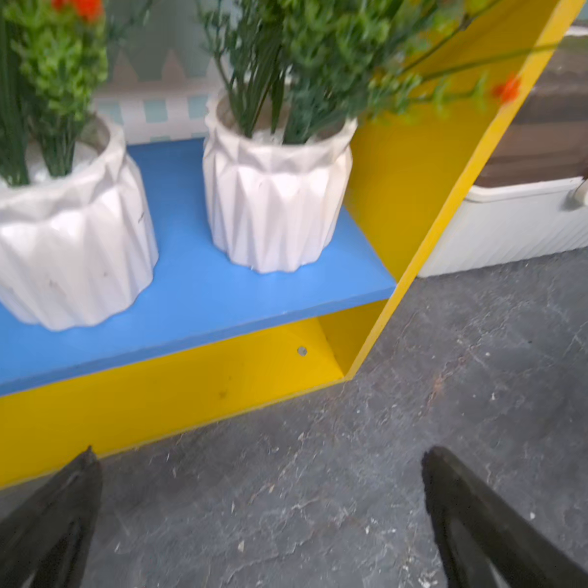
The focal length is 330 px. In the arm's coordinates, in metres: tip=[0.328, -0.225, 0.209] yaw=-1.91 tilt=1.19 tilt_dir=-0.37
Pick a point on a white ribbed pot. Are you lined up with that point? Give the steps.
White ribbed pot: at (57, 243)
Spot straight below the gripper: (238, 544)
Error right in the image ≈ -0.088 m
Error up in the image ≈ 0.081 m
Image right, in the arm's axes = (cos(yaw), sin(yaw)) = (cos(-1.91), sin(-1.91)) = (-0.333, -0.943)
Image up, in the arm's axes = (-sin(yaw), cos(yaw)) = (0.943, -0.333)
Move = error right · image right + error up · image up = -0.088 · (-0.333, -0.943) + 0.081 · (0.943, -0.333) = (0.106, 0.056) m
New position = tip + move = (0.328, -0.225) + (0.106, 0.056) = (0.434, -0.169) m
Length of the move = √(0.106² + 0.056²) = 0.120 m
Lined up (within 0.02 m)? 0.120 ≥ 0.02, so no
